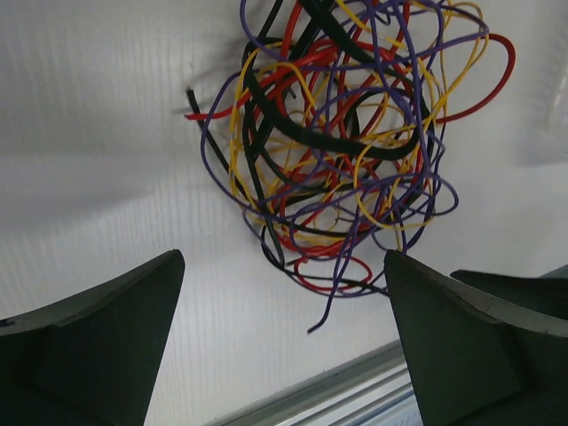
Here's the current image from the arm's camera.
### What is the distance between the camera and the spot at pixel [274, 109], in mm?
163

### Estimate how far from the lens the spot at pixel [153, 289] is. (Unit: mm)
118

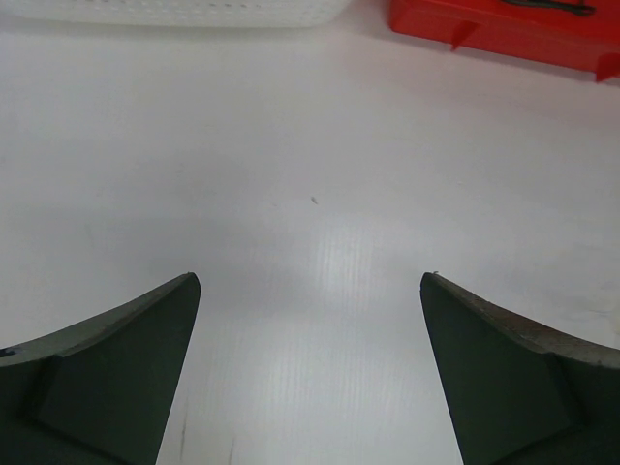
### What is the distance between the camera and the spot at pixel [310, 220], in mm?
326

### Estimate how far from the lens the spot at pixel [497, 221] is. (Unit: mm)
347

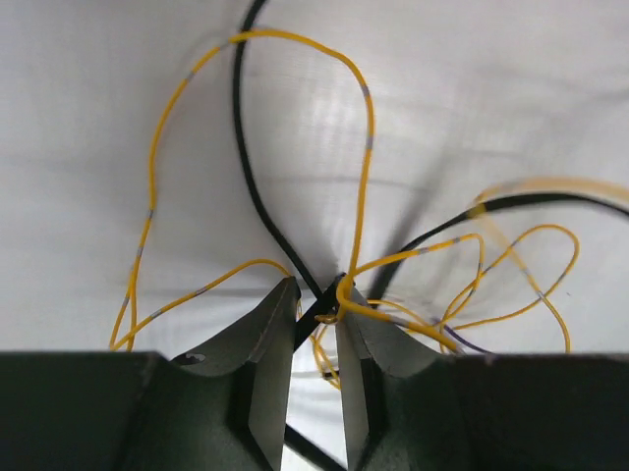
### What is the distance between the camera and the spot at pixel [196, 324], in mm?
153

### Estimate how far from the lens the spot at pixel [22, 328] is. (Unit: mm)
142

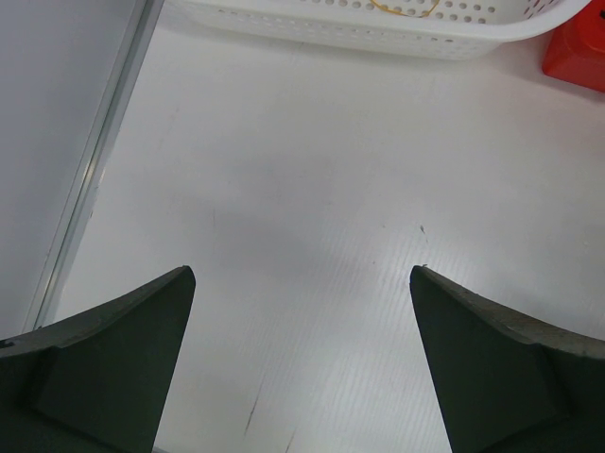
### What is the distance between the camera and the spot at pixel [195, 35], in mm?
343

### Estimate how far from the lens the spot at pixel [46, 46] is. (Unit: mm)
316

